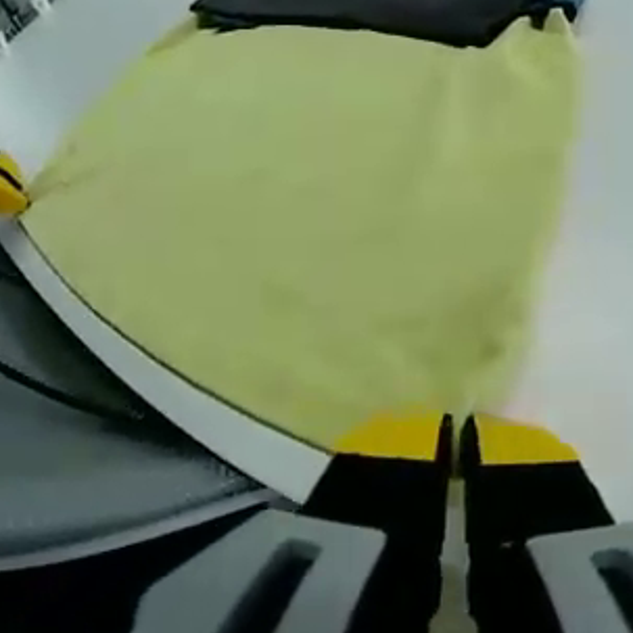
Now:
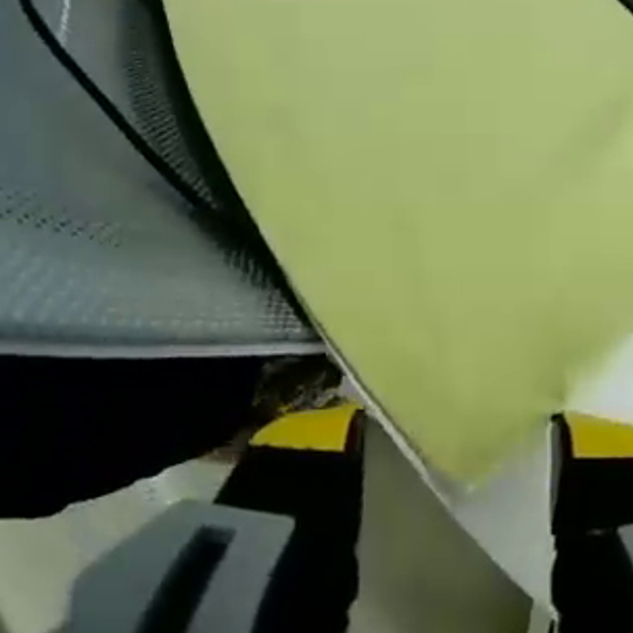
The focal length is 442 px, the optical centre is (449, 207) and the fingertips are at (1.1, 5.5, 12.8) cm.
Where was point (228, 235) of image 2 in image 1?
[148, 429]
